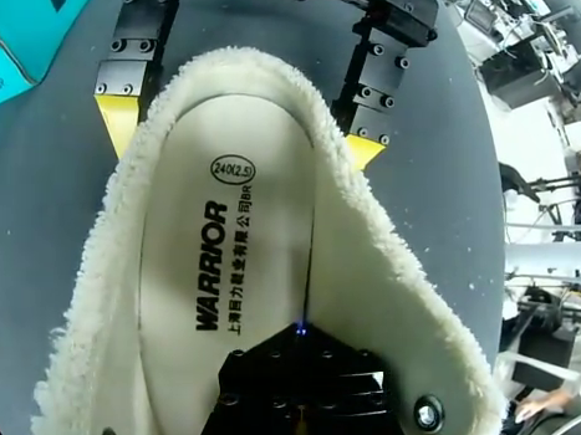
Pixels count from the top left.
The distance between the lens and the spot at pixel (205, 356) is 90mm.
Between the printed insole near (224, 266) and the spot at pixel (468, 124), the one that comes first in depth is the printed insole near (224, 266).
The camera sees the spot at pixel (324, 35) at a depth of 149mm.
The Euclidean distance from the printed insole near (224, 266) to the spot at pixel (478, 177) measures 214mm.
